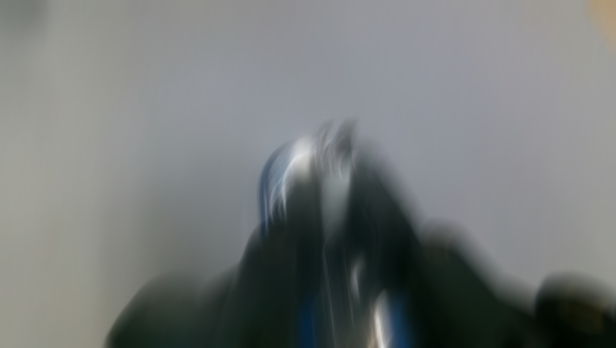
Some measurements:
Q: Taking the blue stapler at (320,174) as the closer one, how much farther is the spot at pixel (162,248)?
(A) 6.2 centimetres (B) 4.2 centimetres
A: B
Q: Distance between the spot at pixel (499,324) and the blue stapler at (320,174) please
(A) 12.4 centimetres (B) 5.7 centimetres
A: B
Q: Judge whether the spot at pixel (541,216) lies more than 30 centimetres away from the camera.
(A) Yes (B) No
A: B
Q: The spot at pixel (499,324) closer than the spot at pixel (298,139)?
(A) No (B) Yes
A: B
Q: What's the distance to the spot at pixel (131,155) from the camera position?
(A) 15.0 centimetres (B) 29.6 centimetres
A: A
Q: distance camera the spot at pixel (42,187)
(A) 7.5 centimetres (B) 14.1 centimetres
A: B
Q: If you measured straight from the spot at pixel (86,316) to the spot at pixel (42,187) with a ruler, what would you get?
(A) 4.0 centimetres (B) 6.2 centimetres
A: B
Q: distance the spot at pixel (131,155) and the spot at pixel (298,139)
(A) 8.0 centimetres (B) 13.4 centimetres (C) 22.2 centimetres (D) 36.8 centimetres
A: A
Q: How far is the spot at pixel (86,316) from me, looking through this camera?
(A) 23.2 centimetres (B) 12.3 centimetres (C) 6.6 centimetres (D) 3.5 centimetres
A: B
